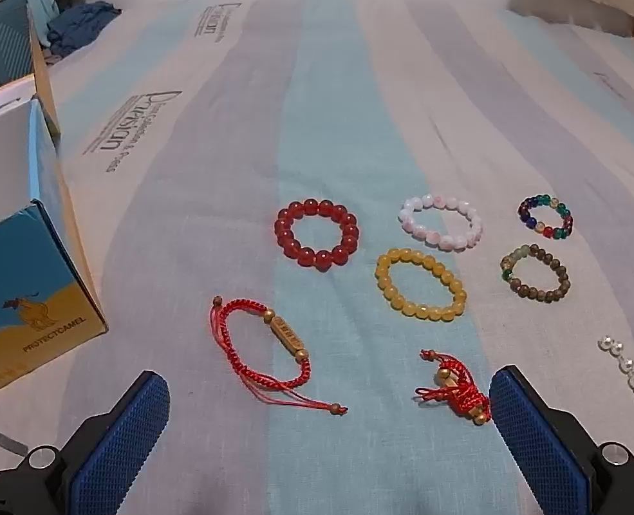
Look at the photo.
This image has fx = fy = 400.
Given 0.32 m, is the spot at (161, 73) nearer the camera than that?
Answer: No.
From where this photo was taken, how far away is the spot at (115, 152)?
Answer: Roughly 0.443 m.
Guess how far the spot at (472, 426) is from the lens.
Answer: Roughly 0.213 m.
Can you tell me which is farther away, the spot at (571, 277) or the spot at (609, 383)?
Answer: The spot at (571, 277).
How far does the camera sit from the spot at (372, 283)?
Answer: Roughly 0.294 m.
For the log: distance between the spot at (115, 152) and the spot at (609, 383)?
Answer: Roughly 0.565 m.
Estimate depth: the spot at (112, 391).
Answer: Roughly 0.227 m.
